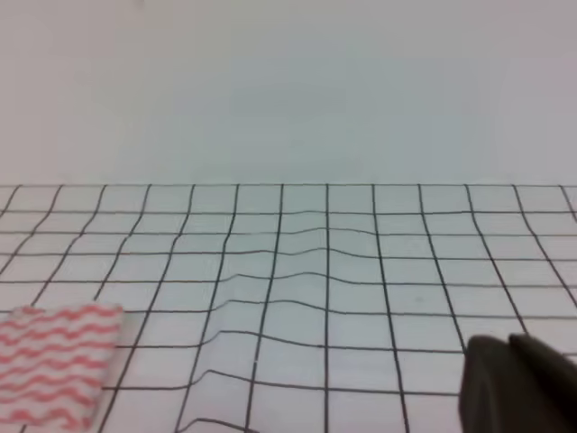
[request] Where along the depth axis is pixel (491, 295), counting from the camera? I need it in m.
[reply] 0.43 m.
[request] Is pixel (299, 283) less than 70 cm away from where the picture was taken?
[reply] Yes.
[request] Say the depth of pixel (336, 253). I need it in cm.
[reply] 49 cm.
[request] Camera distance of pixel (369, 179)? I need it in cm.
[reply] 58 cm.
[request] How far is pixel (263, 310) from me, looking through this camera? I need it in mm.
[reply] 421 mm.
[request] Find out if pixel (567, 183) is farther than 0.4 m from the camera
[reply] Yes.
